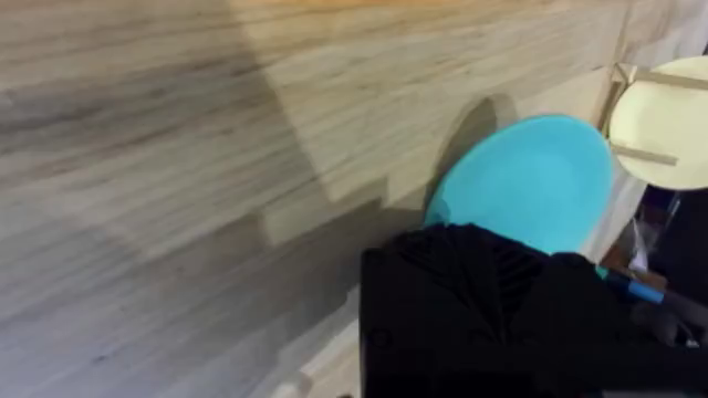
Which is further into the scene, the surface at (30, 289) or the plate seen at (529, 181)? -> plate seen at (529, 181)
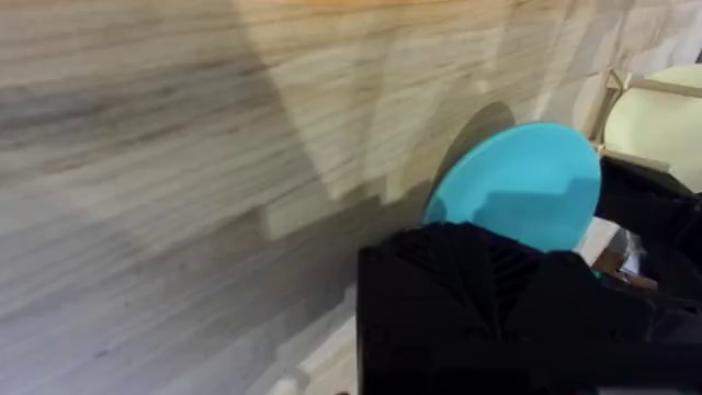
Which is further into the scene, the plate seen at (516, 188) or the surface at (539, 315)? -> plate seen at (516, 188)
